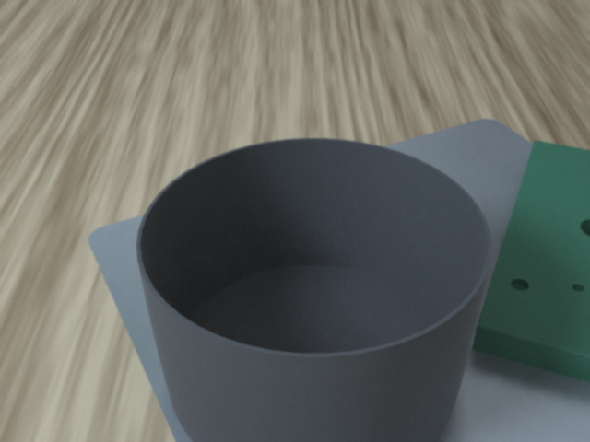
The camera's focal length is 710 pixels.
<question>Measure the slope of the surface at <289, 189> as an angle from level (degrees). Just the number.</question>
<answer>89</answer>
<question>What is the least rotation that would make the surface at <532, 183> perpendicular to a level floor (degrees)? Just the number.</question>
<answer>90</answer>
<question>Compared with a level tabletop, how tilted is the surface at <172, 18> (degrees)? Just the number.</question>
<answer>0</answer>
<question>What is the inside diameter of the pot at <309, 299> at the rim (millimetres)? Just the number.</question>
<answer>120</answer>
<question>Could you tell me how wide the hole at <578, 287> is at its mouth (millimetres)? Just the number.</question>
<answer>5</answer>
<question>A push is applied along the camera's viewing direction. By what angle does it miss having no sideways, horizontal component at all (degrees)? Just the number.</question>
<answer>53</answer>
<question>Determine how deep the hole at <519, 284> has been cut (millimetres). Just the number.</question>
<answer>3</answer>
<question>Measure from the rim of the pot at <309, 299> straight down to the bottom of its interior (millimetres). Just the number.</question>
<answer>67</answer>
